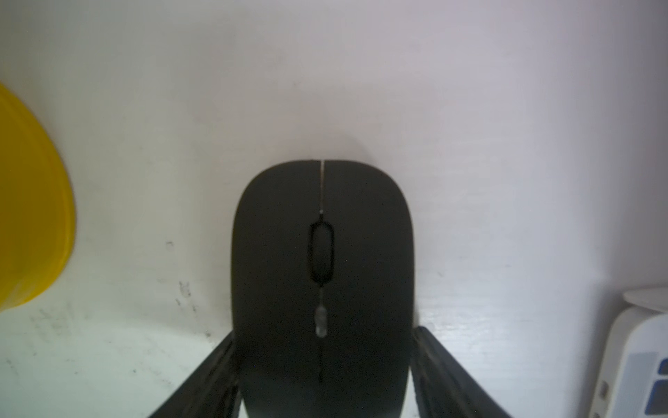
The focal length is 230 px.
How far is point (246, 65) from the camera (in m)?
0.076
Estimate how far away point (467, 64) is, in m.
0.073
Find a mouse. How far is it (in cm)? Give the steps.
Position in the image: (323, 277)
Opposite edges: (231, 289), (414, 289)
Apparent size = 414 − 231 = 183 px
Actual size ≈ 5.6 cm
Distance from the camera = focal length × actual size ÷ apparent size = 230 × 5.6 ÷ 183 = 7.0 cm
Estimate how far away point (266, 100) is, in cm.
7.8
